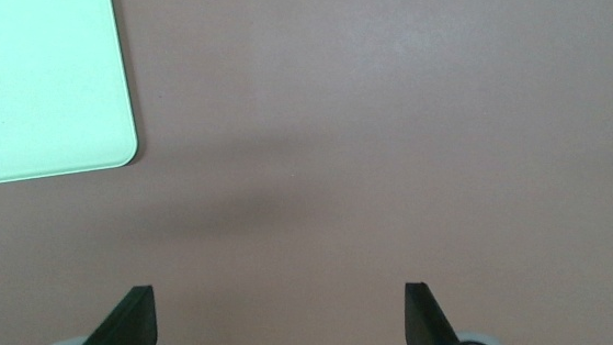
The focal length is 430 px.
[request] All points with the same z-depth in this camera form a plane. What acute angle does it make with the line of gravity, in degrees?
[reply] 78 degrees
